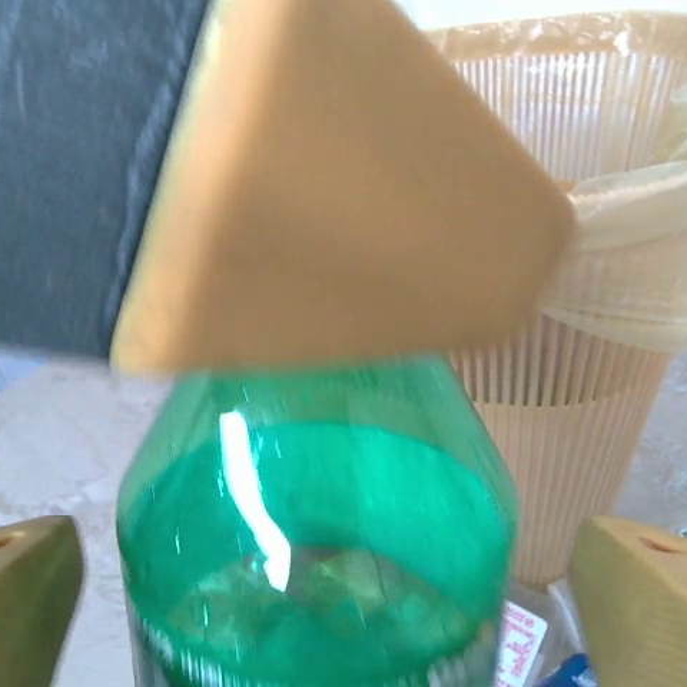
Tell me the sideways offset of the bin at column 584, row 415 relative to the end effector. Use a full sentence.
Laterally, the bin at column 584, row 415 lies away from the gripper tips by 121 mm right.
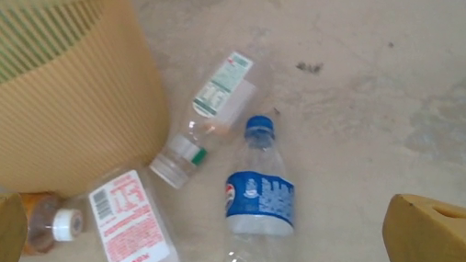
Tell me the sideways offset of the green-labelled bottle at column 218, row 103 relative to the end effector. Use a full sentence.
Laterally, the green-labelled bottle at column 218, row 103 lies away from the gripper tips by 13 mm right.
